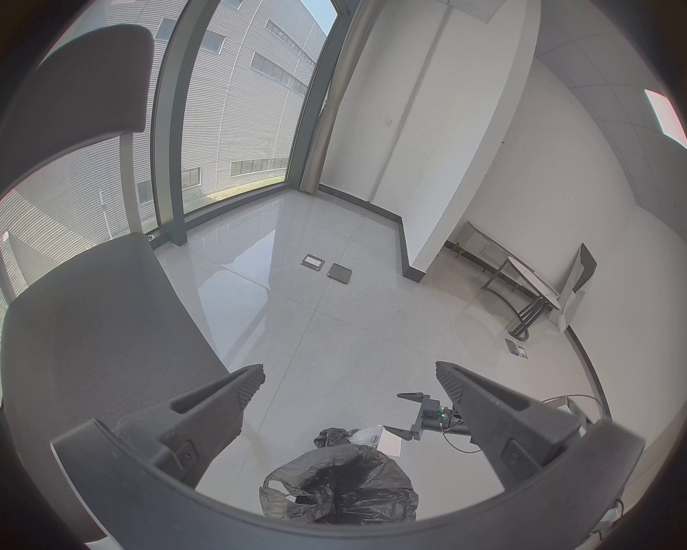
Give the depth of pixel (x=269, y=182) relative to the camera. (Unit: feet) No need to be exact. About 5 ft
Work out whether pixel (x=237, y=180) or pixel (x=413, y=184) is the more distant one. Pixel (x=413, y=184)
Do you think pixel (x=316, y=415) or pixel (x=408, y=158) is closer to the camera? Pixel (x=316, y=415)
Depth reading at pixel (x=392, y=212)? (Unit: feet) No need to be exact. About 7 ft
the camera and pixel (x=459, y=290) less than 3 ft apart? (yes/no) No
